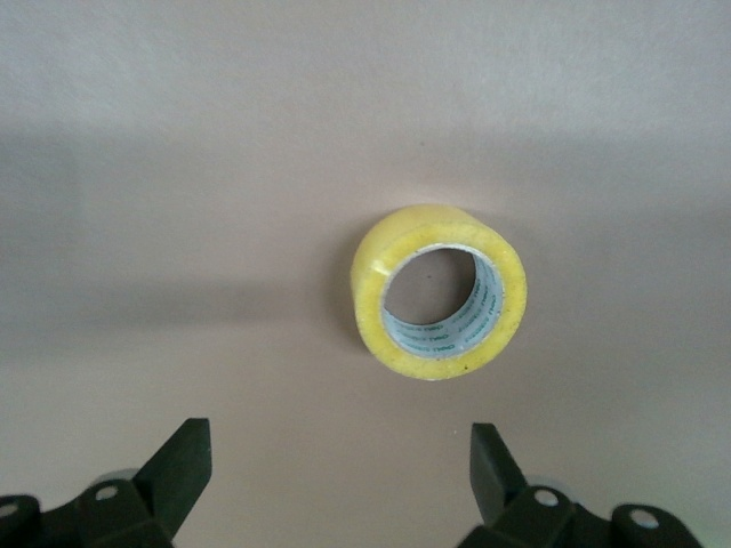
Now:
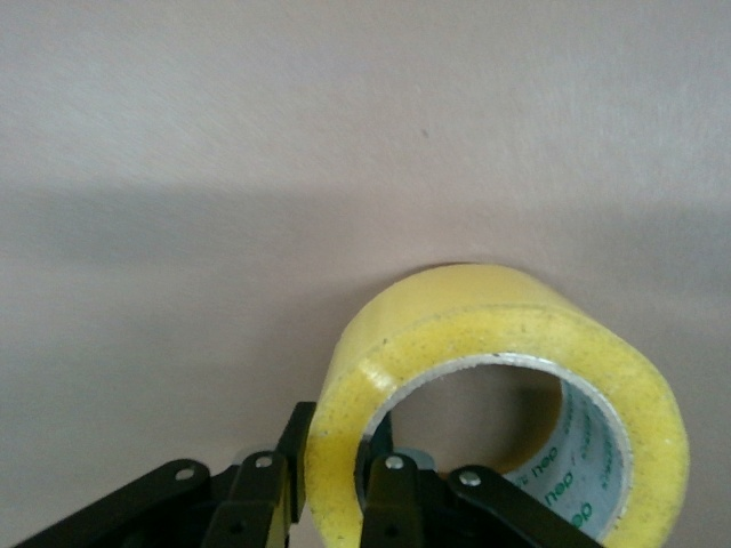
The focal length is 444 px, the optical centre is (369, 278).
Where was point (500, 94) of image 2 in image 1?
[462, 122]
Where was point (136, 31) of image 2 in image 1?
[252, 87]
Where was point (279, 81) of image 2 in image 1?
[340, 117]
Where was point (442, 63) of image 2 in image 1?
[431, 106]
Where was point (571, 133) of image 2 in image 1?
[498, 142]
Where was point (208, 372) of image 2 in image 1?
[298, 289]
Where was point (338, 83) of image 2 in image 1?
[374, 118]
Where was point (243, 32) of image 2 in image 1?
[319, 88]
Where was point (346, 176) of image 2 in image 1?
[379, 169]
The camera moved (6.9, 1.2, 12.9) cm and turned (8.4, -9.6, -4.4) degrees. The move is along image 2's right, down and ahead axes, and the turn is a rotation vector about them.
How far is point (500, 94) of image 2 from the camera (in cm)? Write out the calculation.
Same point in image 1: (462, 122)
Lens distortion: small
Corrected for the turn = (462, 122) rotated by (-8.4, 9.6, 4.4) degrees = (548, 196)
Disparity in y = 196 - 94 = 102 px
Pixels from centre = 196 - 278 = -82 px
Depth = (focal length * move down - pixels from centre * move ahead) / disparity = (444 * 1.2 - (-82) * 12.9) / 102 = (532.8 - (-1057.8)) / 102 = 1590.6 / 102 = 15.6 cm
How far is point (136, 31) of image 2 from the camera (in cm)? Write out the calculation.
Same point in image 1: (252, 87)
Lens distortion: small
Corrected for the turn = (252, 87) rotated by (-8.4, 9.6, 4.4) degrees = (344, 159)
Disparity in x = 344 - 136 = 208 px
Pixels from centre = 344 - 369 = -25 px
Depth = (focal length * move right - pixels from centre * move ahead) / disparity = (444 * 6.9 - (-25) * 12.9) / 208 = (3063.6 - (-322.5)) / 208 = 3386.1 / 208 = 16.3 cm
